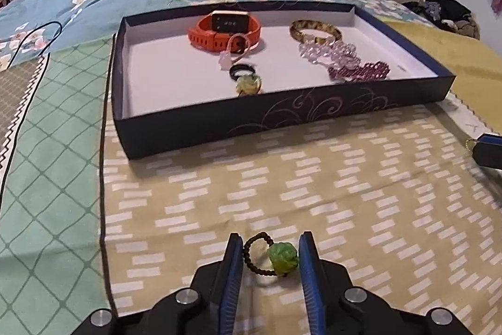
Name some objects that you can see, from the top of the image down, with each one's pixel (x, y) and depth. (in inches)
- orange smartwatch: [213, 32], 9.6 in
- black hair tie: [237, 71], 9.3 in
- shallow black box: [167, 94], 8.2 in

